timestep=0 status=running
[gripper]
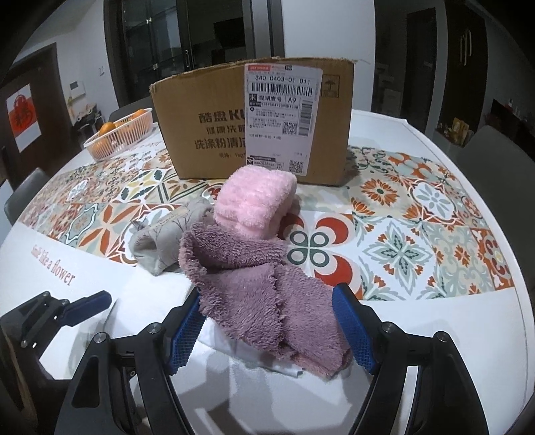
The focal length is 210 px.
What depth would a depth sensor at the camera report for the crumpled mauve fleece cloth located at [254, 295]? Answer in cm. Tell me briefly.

Estimated at 10.9 cm.

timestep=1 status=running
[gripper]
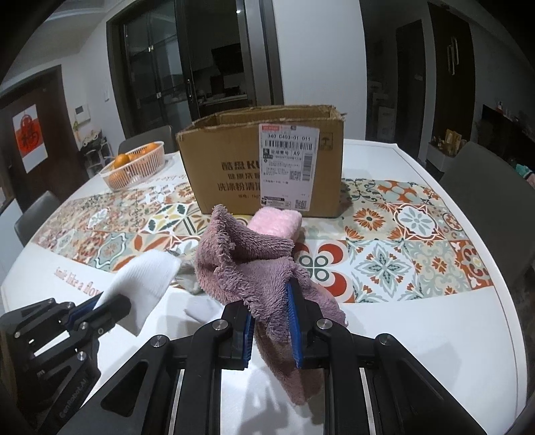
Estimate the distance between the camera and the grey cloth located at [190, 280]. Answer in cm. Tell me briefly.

Depth: 22.5 cm.

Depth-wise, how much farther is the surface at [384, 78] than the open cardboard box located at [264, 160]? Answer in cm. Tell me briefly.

Approximately 202.9 cm.

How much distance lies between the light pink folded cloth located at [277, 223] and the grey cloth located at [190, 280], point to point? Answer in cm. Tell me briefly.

The distance is about 12.1 cm.

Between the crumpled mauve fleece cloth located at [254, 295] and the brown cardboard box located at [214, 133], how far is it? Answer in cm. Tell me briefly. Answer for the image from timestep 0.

Around 18.8 cm.

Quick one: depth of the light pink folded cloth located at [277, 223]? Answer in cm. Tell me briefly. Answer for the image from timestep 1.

It's 22.8 cm away.

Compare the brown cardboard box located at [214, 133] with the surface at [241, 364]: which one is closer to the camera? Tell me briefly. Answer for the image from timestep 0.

I'd say the surface at [241, 364].

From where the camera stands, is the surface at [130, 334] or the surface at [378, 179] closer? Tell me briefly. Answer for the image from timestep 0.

It looks like the surface at [130, 334] is nearer.

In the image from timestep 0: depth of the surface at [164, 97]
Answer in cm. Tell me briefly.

Maybe 18.0 cm.

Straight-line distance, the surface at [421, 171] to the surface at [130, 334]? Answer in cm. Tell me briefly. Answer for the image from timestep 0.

43.9 cm or so.

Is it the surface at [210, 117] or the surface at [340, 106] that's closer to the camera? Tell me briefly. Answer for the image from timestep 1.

The surface at [210, 117] is the nearer one.

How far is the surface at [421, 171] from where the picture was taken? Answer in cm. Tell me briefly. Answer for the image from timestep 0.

26.9 cm.

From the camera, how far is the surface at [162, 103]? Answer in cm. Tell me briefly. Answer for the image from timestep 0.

Estimated at 18.7 cm.

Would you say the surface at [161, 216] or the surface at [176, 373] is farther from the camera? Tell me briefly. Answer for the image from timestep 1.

the surface at [161, 216]

